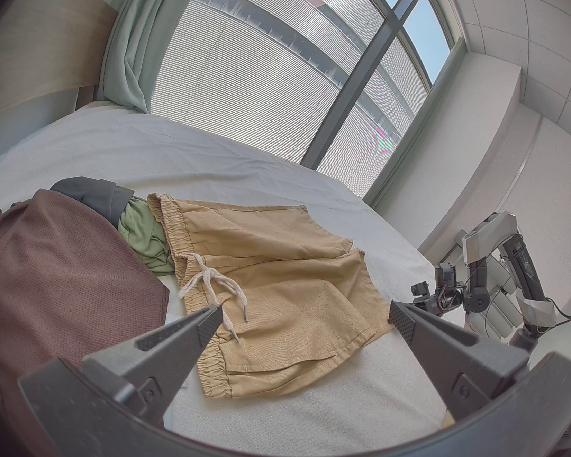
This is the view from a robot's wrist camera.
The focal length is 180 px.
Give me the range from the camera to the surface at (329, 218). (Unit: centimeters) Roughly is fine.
I'd estimate 70 cm.
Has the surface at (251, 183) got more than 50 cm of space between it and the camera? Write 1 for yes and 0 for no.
1
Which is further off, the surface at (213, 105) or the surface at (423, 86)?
The surface at (423, 86), it's more distant.
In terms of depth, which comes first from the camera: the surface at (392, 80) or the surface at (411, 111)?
The closer one is the surface at (392, 80).
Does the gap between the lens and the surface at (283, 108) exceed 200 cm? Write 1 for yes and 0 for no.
0
